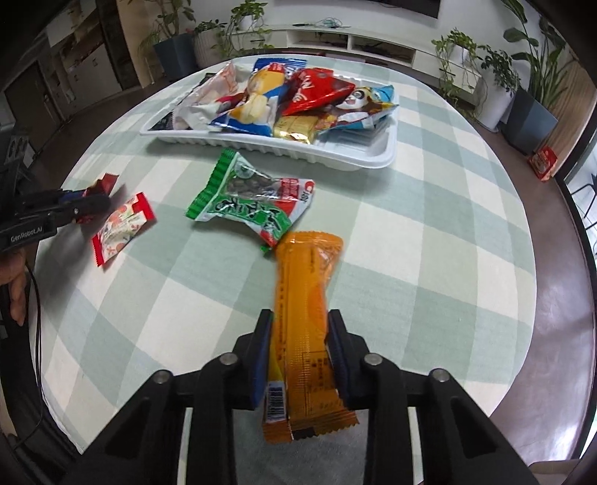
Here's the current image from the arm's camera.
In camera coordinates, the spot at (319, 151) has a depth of 5.9 inches.
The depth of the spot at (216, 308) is 5.1 inches.
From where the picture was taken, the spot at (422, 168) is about 7.1 inches away.
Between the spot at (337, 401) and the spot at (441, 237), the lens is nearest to the spot at (337, 401).
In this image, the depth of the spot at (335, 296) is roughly 5.2 inches.
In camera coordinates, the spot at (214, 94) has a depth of 7.2 inches.
